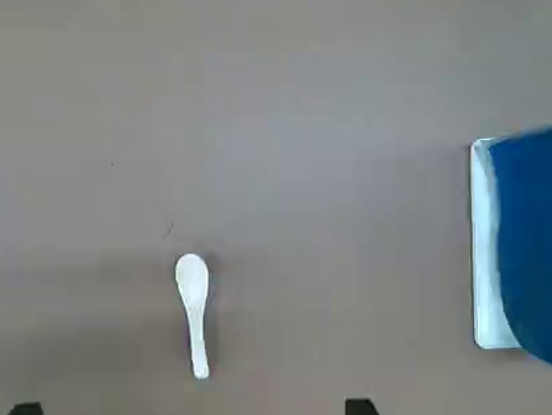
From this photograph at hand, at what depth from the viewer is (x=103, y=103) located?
0.569m

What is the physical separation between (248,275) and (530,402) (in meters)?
0.356

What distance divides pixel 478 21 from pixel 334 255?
1.004 feet

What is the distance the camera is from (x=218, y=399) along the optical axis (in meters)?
0.585

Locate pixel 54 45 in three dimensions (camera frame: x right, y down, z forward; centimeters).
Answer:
(-25.1, -18.4, 56.4)

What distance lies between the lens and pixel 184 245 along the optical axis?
0.579 m

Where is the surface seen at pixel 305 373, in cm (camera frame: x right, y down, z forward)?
(3.4, 19.2, 59.1)

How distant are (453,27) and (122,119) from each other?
0.386 meters

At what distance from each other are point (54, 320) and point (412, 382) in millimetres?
421

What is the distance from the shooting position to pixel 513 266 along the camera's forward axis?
56.1 centimetres

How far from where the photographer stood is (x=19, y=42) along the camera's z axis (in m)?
0.561

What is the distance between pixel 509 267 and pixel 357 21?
0.316 meters

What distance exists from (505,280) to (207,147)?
0.358 meters

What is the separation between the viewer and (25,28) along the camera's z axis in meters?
0.561

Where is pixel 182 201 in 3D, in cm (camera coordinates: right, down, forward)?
(-10.7, -0.6, 57.8)

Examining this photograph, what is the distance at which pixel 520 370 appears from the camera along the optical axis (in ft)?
1.992

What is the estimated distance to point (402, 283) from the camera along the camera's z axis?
0.596m

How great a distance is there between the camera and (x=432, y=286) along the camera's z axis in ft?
1.964
